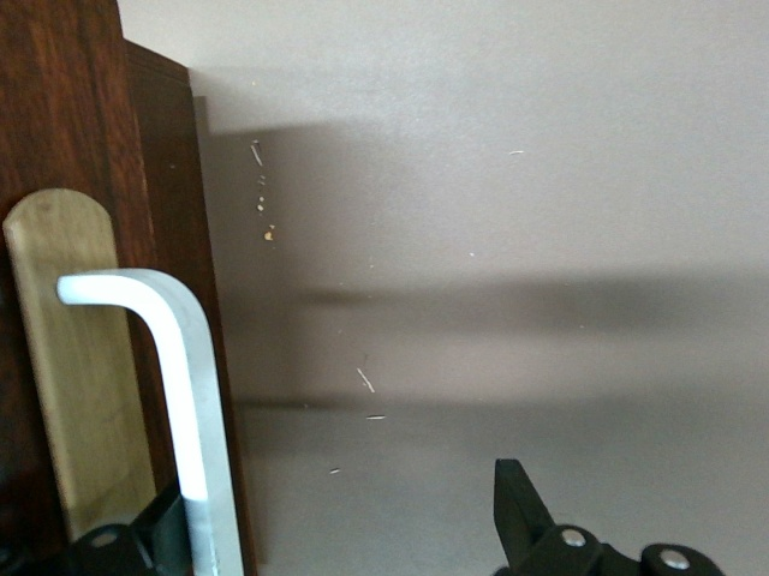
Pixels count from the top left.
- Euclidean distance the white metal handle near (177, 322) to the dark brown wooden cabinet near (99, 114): 81 mm.
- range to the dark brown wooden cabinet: 145 mm.
